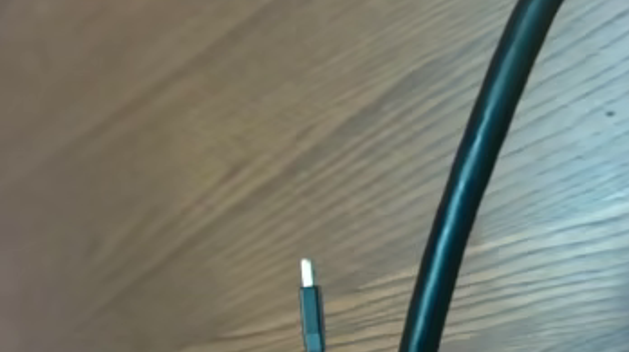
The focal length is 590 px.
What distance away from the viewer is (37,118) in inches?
23.65

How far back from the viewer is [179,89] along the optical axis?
0.495 metres

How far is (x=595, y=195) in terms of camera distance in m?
0.316

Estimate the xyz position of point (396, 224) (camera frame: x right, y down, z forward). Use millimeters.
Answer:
(56, 33, 391)

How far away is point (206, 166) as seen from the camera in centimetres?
48.3

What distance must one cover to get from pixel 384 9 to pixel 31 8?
0.373 metres

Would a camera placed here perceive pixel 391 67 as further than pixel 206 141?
No

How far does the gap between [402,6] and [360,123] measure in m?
0.082

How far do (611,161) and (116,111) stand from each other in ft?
1.339

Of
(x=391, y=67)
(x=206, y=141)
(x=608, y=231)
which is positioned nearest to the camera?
(x=608, y=231)

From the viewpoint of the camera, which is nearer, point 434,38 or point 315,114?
point 434,38

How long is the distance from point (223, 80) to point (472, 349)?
0.272 m

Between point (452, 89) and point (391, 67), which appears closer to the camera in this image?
point (452, 89)

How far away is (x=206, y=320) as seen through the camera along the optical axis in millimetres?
494

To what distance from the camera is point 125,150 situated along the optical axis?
0.535 m

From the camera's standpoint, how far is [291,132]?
435 millimetres

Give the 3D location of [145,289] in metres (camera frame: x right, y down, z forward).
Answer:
(-0.143, 0.099, 0.533)

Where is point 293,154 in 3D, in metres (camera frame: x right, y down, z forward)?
(-0.013, -0.016, 0.435)

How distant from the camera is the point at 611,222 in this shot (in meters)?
0.312

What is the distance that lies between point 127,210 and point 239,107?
154 millimetres

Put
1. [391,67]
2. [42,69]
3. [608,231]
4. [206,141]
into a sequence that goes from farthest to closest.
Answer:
[42,69], [206,141], [391,67], [608,231]

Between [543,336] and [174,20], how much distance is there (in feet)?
1.206

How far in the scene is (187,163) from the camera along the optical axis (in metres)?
0.495
